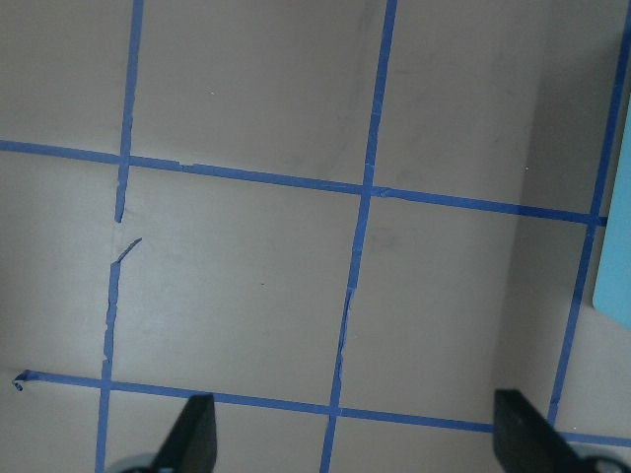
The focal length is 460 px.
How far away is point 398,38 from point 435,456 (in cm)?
44.6

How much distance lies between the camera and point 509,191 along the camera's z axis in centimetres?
46.9

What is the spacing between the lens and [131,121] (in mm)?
454

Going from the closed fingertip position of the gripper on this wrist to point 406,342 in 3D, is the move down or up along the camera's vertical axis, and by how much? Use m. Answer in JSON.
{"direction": "down", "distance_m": 0.057}

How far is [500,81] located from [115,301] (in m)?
0.45

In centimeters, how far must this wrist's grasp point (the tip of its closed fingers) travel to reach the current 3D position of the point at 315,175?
32.7

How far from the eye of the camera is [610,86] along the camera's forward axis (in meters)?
0.46

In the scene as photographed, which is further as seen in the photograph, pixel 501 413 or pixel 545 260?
pixel 545 260

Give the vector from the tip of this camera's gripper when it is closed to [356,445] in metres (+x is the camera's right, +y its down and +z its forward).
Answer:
(0.028, 0.174, 0.341)

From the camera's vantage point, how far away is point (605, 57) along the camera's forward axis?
454 millimetres

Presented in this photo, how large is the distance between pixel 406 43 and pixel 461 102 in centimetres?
8.0

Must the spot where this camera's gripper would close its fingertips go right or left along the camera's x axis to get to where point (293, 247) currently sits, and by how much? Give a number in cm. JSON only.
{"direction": "left", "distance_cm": 4.0}

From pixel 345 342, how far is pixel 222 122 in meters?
0.26

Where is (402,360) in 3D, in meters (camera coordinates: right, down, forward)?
(0.087, 0.136, 0.489)

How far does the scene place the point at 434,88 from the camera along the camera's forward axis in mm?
455

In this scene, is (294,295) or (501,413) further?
(294,295)

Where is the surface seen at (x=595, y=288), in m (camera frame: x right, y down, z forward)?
(0.292, 0.058, 0.483)

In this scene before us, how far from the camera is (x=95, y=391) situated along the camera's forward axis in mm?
488

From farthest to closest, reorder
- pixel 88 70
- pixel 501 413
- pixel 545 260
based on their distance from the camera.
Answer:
pixel 545 260 → pixel 88 70 → pixel 501 413

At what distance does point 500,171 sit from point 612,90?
0.14 metres

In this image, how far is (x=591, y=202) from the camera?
472 millimetres

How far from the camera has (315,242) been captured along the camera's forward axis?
0.47m

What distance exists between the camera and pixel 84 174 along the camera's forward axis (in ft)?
1.51

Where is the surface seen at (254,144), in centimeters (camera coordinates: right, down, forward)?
(-6.7, -9.0, 45.8)

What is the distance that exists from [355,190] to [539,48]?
23.1 cm

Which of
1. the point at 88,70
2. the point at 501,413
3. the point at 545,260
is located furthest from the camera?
the point at 545,260

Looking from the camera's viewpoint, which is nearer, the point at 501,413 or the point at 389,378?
the point at 501,413
